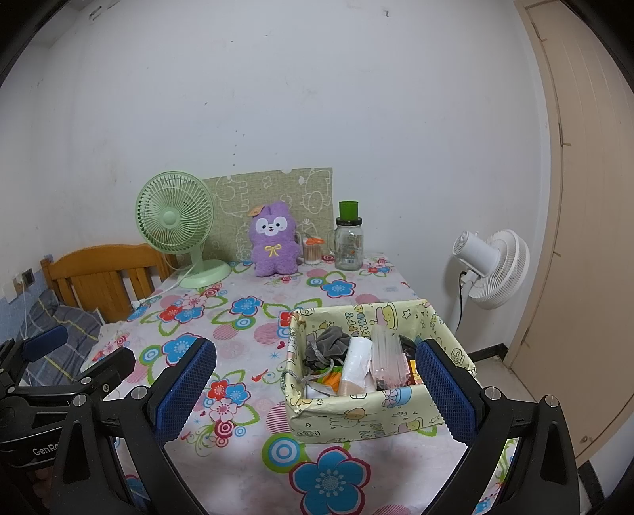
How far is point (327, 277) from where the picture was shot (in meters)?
0.647

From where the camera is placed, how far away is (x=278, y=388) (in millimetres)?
320

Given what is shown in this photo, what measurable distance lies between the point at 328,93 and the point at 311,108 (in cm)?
7.7

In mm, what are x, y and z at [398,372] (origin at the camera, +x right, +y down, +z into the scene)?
(95, 116, 250)

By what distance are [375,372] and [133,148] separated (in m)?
0.960

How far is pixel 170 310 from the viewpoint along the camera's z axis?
514 millimetres

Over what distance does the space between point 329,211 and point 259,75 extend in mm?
511

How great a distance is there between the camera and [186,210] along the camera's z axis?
20.13 inches

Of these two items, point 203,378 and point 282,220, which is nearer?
point 203,378

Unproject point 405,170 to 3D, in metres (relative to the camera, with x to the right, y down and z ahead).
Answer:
(0.296, -0.331, 0.713)

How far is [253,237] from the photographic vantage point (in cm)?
67.9

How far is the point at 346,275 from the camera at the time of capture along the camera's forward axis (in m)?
0.653

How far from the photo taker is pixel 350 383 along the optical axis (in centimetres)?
25.1

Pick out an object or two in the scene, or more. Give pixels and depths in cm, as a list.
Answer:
- patterned box (357,416): 19.6 cm
- grey pouf (329,345): 28.3 cm
- white fan (491,269): 64.8 cm

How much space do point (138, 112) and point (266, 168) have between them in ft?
1.811

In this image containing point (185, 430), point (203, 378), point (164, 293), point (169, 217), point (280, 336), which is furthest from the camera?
point (164, 293)

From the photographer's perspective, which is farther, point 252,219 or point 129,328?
point 252,219

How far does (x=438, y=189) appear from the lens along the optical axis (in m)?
0.741
